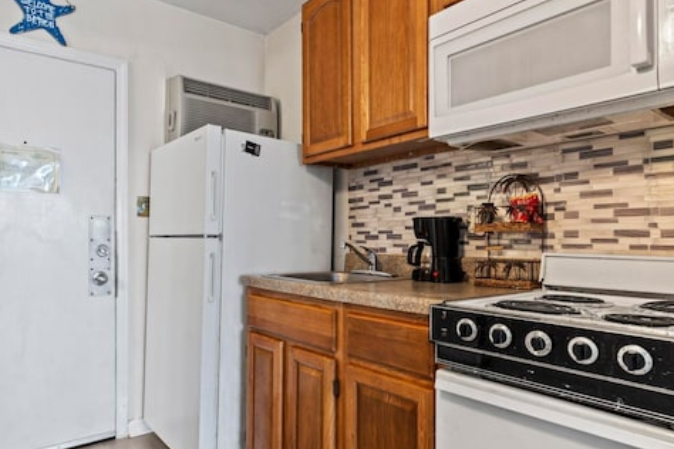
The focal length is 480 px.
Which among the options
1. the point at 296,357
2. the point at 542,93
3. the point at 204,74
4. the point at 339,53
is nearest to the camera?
the point at 542,93

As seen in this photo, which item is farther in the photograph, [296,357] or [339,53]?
[339,53]

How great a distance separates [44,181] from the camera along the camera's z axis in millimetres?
2297

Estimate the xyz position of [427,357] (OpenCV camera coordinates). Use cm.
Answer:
(25, 37, 135)

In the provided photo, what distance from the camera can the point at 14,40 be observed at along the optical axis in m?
2.23

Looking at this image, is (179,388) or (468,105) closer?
(468,105)

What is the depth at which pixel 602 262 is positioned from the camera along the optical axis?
1575mm

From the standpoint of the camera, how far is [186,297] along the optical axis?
2191mm

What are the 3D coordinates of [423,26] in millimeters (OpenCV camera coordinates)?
(300, -703, 1767)

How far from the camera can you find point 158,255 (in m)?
2.50

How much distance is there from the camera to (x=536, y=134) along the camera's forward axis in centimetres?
163

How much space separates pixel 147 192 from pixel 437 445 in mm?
2055

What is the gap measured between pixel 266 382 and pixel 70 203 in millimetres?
1375

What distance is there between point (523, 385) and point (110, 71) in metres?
2.47

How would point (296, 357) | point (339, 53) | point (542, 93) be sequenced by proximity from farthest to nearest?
1. point (339, 53)
2. point (296, 357)
3. point (542, 93)

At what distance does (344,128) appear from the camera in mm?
2121

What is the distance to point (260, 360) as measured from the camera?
201 cm

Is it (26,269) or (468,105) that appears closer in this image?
(468,105)

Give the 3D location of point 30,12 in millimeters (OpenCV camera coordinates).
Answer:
(-1510, -1045, 2306)

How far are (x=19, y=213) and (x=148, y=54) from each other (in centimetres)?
113

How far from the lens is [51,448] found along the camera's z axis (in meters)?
2.27

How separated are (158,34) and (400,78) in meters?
1.63

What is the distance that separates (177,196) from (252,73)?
1.21 m
